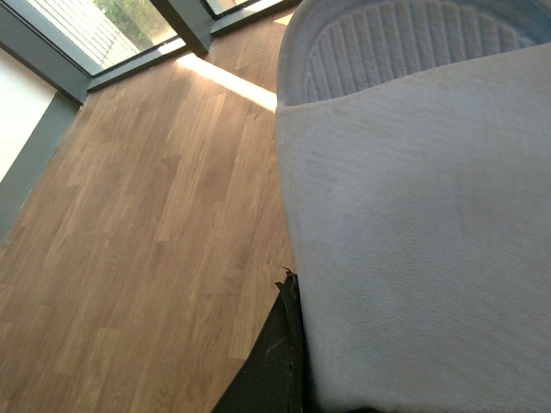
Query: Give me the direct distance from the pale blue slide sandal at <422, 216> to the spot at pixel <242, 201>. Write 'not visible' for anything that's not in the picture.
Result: 76.2 cm
